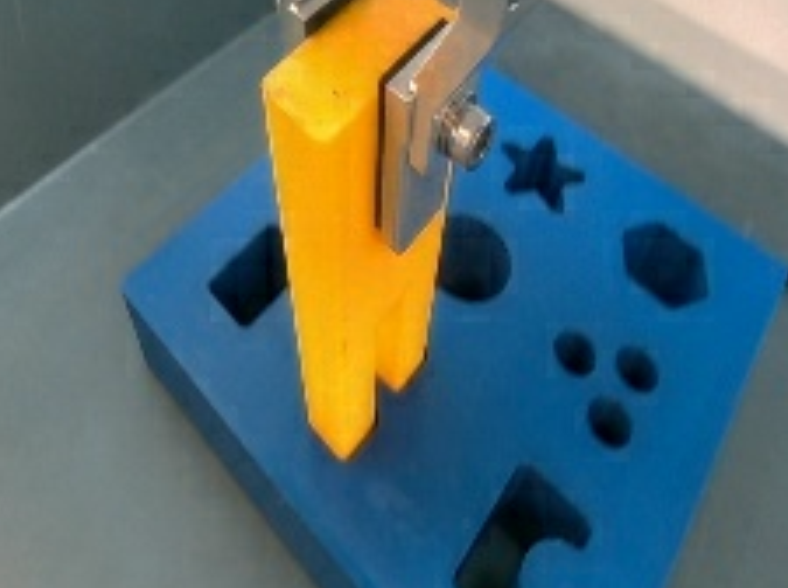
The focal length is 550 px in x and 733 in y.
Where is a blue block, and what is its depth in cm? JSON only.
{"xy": [506, 533], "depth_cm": 24.7}
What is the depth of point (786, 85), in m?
0.060
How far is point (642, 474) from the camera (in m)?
0.212
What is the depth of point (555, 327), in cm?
24.5
